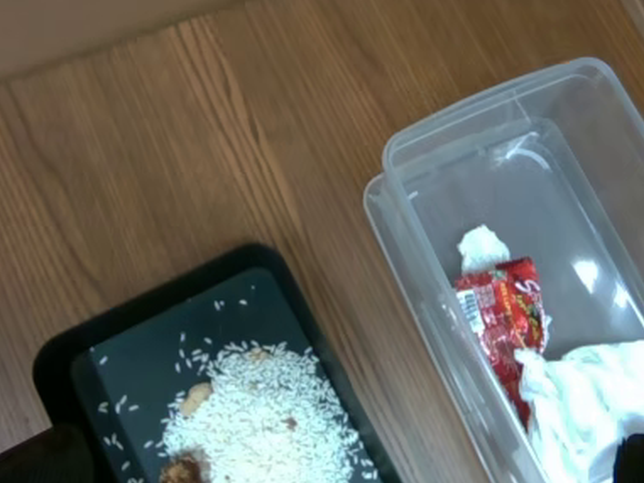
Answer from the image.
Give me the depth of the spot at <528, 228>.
45.9 centimetres
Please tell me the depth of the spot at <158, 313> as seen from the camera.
41.8 centimetres
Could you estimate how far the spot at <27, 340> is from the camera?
40.9 centimetres
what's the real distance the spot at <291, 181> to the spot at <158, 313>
14.8 centimetres
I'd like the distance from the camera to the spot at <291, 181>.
45.8 centimetres
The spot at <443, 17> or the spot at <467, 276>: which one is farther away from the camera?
the spot at <443, 17>
